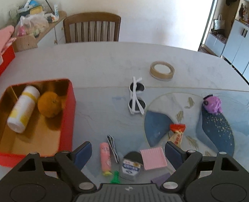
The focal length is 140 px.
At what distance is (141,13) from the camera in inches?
41.51

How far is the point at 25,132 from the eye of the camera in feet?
0.862

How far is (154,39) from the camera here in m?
1.248

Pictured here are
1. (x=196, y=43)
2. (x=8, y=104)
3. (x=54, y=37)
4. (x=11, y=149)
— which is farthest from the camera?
(x=196, y=43)

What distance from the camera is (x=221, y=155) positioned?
0.080 m

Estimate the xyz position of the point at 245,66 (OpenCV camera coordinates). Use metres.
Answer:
(1.931, -0.600, 1.651)

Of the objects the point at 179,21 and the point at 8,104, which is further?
the point at 179,21

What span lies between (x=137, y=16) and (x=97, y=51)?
0.795m

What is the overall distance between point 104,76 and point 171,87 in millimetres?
198

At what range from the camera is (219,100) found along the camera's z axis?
0.315 meters

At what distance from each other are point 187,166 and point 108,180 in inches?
7.24

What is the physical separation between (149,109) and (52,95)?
0.219 meters

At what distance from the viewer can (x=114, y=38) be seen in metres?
1.102

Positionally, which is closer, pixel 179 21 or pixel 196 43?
pixel 179 21

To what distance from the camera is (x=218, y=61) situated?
1.938 ft

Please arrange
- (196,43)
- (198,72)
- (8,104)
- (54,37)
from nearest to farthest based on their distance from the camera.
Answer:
(8,104) < (198,72) < (54,37) < (196,43)

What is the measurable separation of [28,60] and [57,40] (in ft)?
1.493

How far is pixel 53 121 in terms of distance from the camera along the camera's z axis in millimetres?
292

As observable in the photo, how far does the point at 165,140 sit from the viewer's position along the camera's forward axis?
0.917 ft

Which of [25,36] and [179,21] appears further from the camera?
[179,21]

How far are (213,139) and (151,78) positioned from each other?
0.248 m

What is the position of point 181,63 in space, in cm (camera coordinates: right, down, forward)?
(22.0, -14.9, 51.4)

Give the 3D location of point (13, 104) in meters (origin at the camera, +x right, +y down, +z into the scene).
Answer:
(-0.296, 0.005, 0.300)
